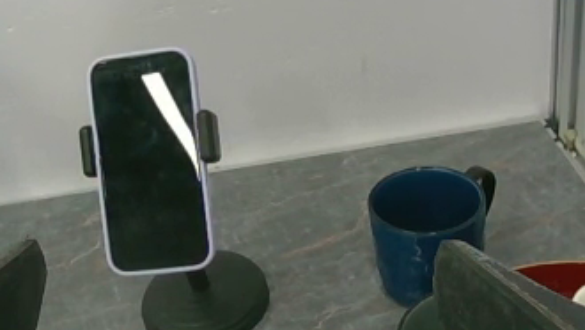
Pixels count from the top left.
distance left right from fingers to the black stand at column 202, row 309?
Around 3.2 cm left.
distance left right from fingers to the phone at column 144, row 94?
Around 6.3 cm left.
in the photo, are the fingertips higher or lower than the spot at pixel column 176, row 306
In the photo, the fingertips appear higher than the spot at pixel column 176, row 306.
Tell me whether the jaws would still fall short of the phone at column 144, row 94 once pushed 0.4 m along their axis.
no
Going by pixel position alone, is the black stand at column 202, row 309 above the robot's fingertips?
No.
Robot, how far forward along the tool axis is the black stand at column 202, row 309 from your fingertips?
20.1 cm along the approach axis.
